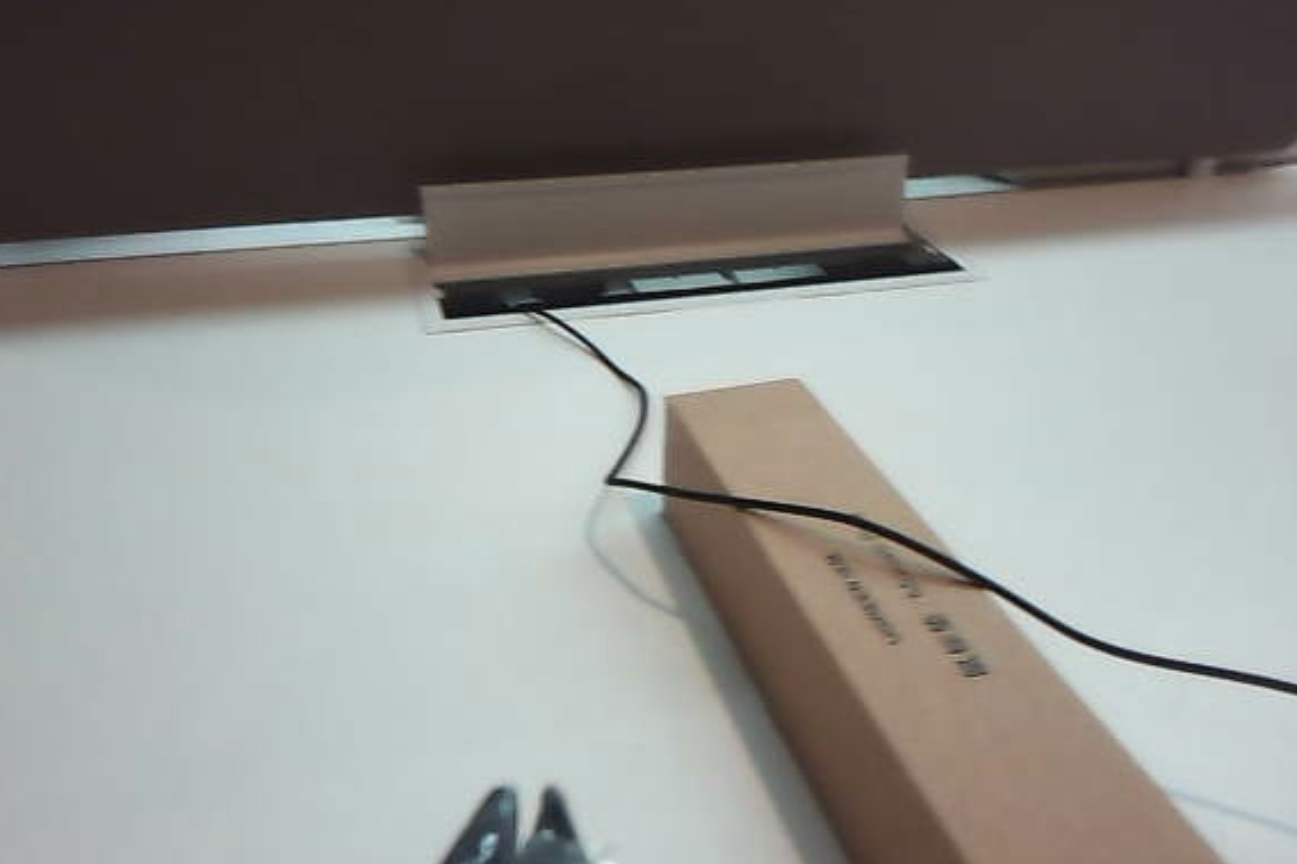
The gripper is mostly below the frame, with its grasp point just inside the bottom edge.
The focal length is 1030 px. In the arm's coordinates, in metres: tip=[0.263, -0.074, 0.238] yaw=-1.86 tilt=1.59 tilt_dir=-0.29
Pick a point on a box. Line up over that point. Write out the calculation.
Box: pixel (906, 685)
Where the gripper would land: below the picture
Offset right in the picture ≈ 0.092 m
Offset up in the picture ≈ 0.178 m
Picture right, in the arm's axes = (cos(yaw), sin(yaw)) = (cos(-1.86), sin(-1.86)) = (-0.285, -0.958)
Picture up, in the arm's axes = (-sin(yaw), cos(yaw)) = (0.958, -0.285)
Move = offset right * picture right + offset up * picture up = 0.092 * (-0.285, -0.958) + 0.178 * (0.958, -0.285) = (0.144, -0.139) m
New position = tip + move = (0.263, -0.074) + (0.144, -0.139) = (0.407, -0.213) m
Length of the move = sqrt(0.144^2 + (-0.139)^2) = 0.200 m
Lined up before the move (within 0.02 m)? 0.200 >= 0.02, so no
